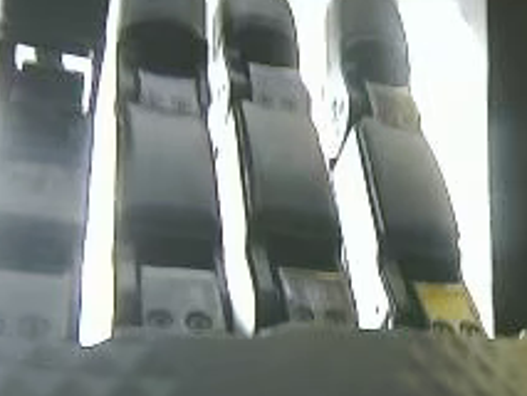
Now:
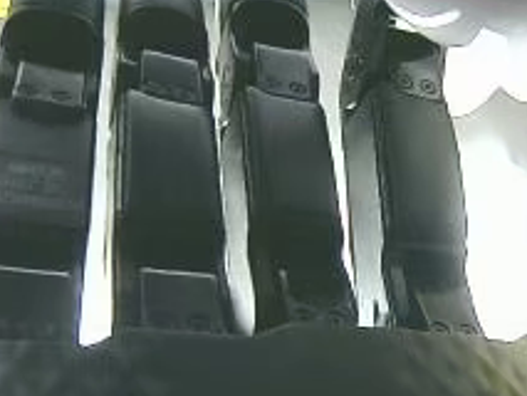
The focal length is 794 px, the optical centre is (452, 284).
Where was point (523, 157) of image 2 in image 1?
[472, 16]
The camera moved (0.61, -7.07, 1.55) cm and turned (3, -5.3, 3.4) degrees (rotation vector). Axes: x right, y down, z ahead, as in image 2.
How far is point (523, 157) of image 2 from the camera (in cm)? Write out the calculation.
In image 1: (472, 16)
Lens distortion: small
Without the rotation = (472, 16) rotated by (-3, 5.3, -3.4) degrees = (530, 57)
Parallax in y = 57 − 157 = -100 px
Pixels from centre = 57 − 284 = -227 px
Depth = (focal length × move down − pixels from centre × move ahead) / parallax = (794 × (-7.07) − (-227) × 1.55) / (-100) = (-5613.58 − (-351.85)) / (-100) = -5261.73 / (-100) = 52.6 cm
